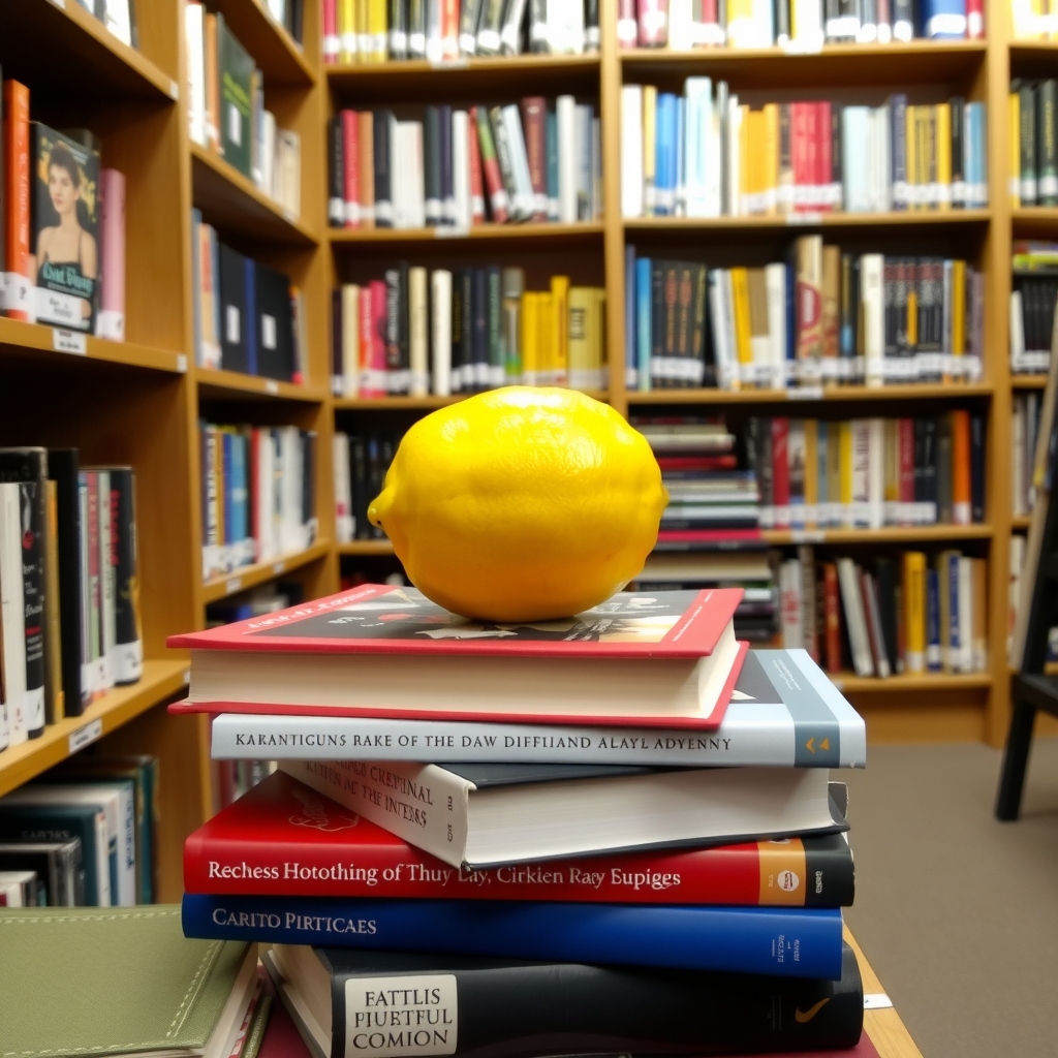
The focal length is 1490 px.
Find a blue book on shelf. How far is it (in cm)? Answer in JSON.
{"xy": [542, 930], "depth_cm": 52.5}
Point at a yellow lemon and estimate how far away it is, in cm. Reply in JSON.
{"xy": [522, 504], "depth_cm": 54.8}
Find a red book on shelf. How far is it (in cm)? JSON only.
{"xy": [391, 867], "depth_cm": 52.7}
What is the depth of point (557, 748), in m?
0.527
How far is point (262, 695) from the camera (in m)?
0.552
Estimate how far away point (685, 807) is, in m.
0.534
